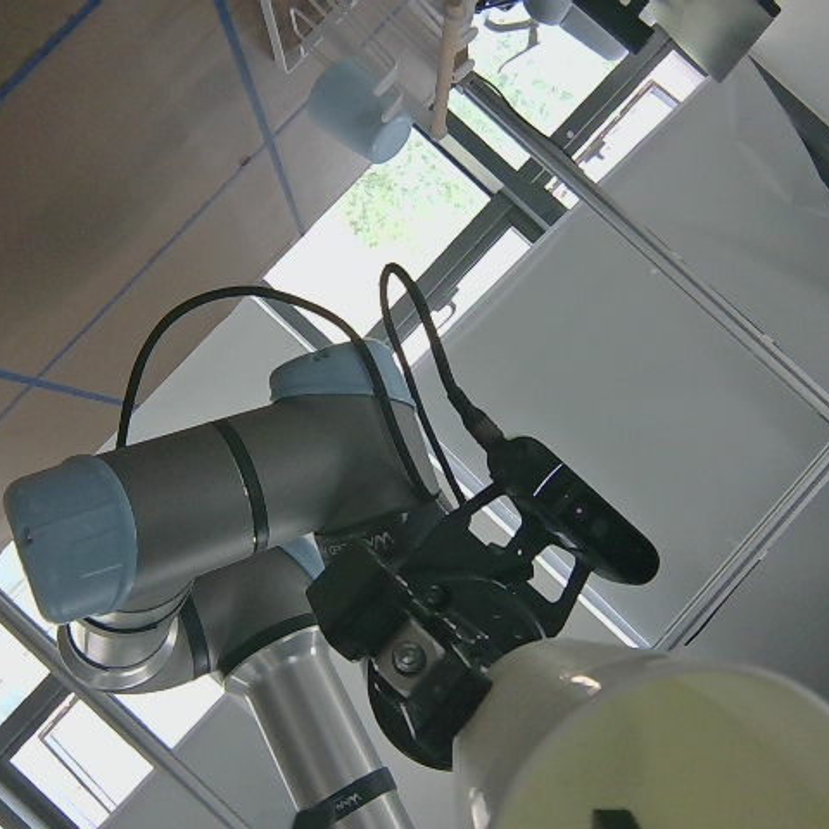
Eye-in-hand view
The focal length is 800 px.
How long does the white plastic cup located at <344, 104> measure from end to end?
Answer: It's 101 millimeters long.
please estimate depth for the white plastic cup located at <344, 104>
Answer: Maybe 755 millimeters.
